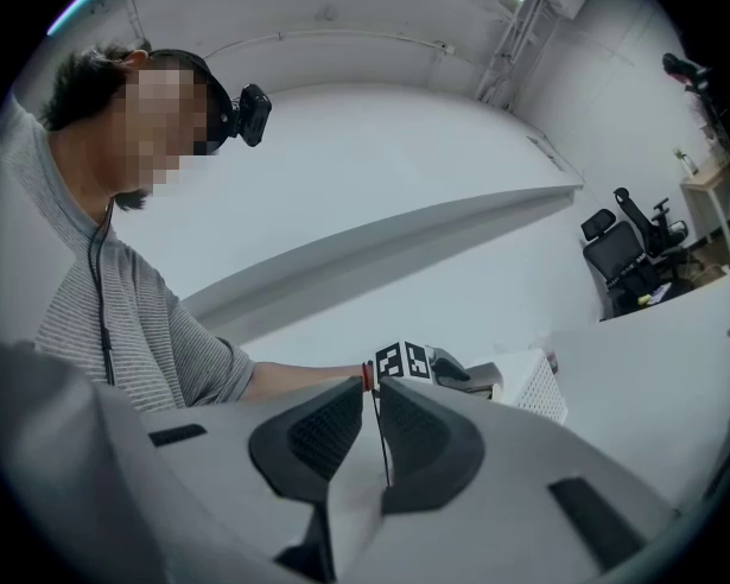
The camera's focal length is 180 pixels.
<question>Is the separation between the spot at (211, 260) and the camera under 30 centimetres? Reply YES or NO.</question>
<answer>NO</answer>
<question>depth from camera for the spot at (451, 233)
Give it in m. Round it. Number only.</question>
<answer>0.74</answer>
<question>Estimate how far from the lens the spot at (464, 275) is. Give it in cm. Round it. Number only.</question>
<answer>69</answer>
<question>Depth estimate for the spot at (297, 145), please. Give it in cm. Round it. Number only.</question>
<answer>60</answer>
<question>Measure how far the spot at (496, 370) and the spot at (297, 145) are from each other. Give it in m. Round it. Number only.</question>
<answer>1.00</answer>
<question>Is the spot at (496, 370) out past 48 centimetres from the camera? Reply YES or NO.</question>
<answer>NO</answer>
